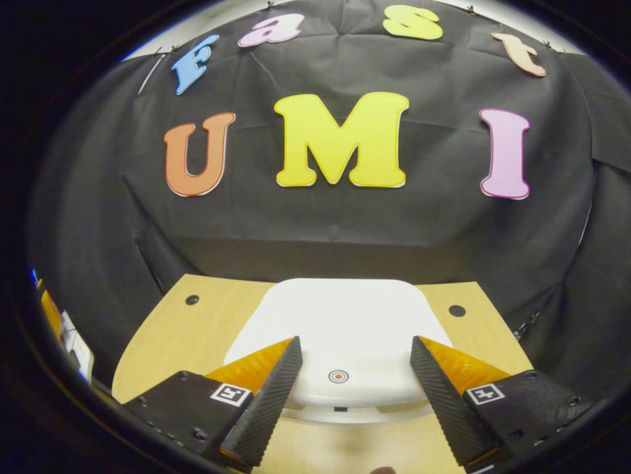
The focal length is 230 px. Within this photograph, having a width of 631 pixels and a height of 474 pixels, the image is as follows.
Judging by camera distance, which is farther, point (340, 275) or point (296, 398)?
point (340, 275)

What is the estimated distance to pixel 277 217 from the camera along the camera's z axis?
620mm

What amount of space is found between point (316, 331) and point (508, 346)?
569 millimetres

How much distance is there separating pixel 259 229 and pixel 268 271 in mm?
171

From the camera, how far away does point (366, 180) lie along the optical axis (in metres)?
0.532

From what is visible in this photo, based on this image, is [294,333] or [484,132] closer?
[294,333]

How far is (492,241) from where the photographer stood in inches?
20.19

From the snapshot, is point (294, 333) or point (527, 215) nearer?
point (294, 333)

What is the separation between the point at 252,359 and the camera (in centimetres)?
11.1

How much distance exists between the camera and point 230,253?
2.308 ft

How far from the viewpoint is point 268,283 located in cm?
74.0

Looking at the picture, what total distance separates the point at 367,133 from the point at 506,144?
1.256 feet

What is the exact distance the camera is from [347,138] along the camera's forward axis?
19.64 inches

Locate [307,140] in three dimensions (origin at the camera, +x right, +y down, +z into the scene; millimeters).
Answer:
(-32, -284, 522)

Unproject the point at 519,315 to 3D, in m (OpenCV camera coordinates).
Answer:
(0.841, 0.373, 0.561)

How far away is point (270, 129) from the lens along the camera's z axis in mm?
531

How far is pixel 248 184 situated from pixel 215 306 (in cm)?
43.2

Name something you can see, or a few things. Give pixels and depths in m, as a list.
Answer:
- wooden table (190,323): 0.545 m
